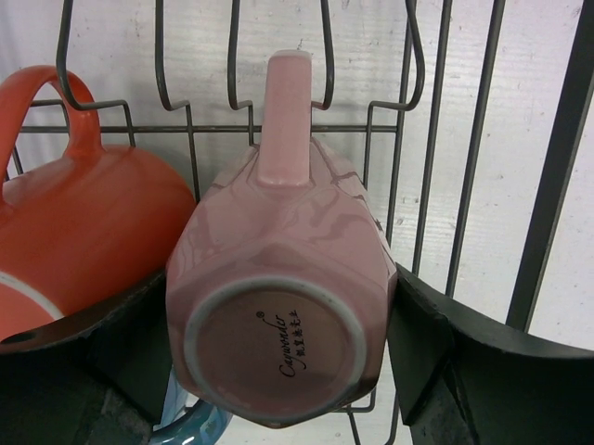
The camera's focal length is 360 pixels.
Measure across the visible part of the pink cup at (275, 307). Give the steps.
Actual size: about 10.4 cm
Edges: (255, 422), (311, 111)
Size in pixels = sqrt((311 - 255)^2 + (422 - 111)^2) = 316 px
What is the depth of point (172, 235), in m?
0.152
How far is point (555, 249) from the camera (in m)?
0.235
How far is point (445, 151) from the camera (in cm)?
21.1
